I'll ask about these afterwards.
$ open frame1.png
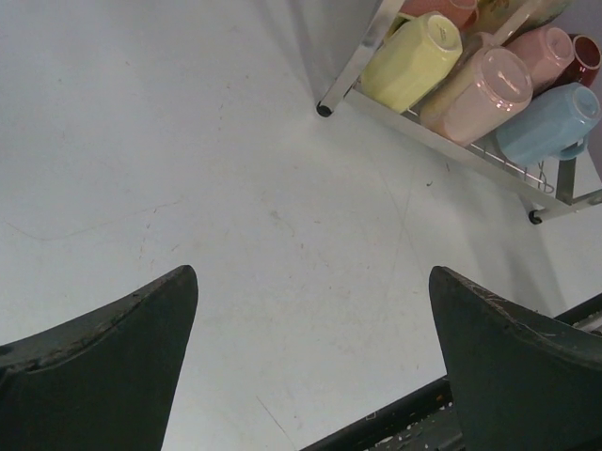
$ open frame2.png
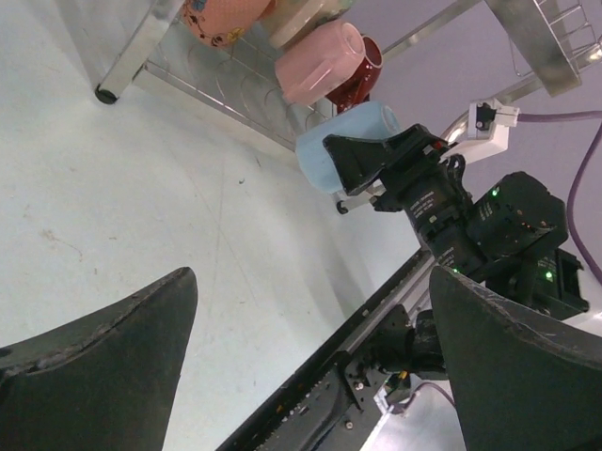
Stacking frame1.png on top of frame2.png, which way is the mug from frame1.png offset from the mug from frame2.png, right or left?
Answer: right
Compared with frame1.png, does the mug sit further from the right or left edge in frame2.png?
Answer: right
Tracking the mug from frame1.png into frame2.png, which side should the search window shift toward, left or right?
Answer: left
